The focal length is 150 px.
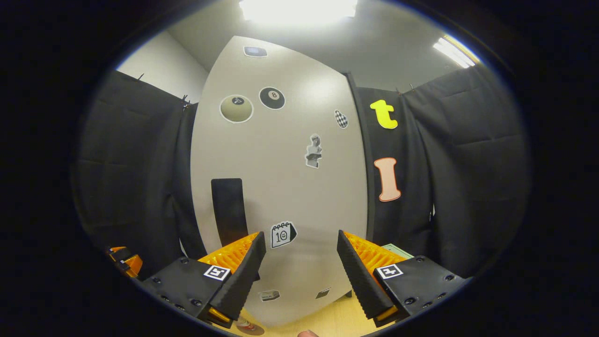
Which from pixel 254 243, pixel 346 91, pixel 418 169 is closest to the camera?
pixel 254 243

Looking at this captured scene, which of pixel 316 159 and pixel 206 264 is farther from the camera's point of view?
pixel 316 159

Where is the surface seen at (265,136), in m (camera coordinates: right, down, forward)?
(-0.045, -0.052, 0.187)

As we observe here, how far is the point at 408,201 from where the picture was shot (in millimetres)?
734

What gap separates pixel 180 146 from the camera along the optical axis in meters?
0.668

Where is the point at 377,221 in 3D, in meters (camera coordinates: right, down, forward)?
(0.455, 0.331, 0.743)

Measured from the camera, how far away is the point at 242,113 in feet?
0.553

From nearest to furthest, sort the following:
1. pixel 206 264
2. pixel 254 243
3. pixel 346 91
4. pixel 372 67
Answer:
pixel 206 264, pixel 254 243, pixel 346 91, pixel 372 67

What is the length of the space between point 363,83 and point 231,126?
1195mm

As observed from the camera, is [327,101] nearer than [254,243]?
No

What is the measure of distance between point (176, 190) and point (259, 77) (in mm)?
870

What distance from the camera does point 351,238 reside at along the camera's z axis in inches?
4.73

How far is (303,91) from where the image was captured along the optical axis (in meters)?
0.234

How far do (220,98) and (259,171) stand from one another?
12.3 centimetres

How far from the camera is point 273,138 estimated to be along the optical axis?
0.195 meters

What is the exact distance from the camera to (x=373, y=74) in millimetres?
911

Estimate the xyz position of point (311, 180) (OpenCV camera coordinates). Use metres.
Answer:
(0.017, 0.015, 0.226)

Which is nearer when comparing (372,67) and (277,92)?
(277,92)

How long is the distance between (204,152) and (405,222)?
1044 millimetres

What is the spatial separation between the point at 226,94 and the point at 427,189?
1.062 m

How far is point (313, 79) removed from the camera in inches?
10.07

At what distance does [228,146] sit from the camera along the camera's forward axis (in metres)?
0.156

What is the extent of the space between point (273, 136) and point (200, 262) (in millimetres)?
180
